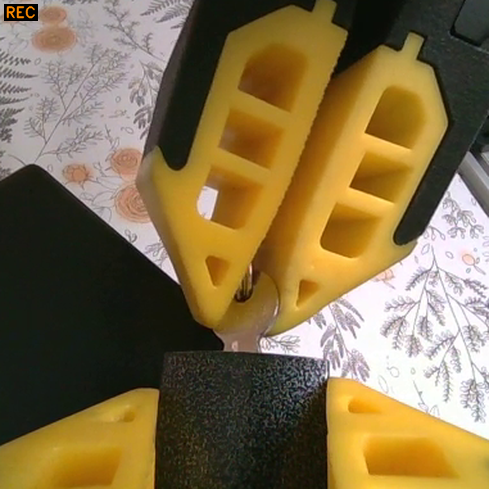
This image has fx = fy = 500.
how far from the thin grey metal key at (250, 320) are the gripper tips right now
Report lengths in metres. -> Approx. 0.018 m.
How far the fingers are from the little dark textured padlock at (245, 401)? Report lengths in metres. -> Approx. 0.009 m.
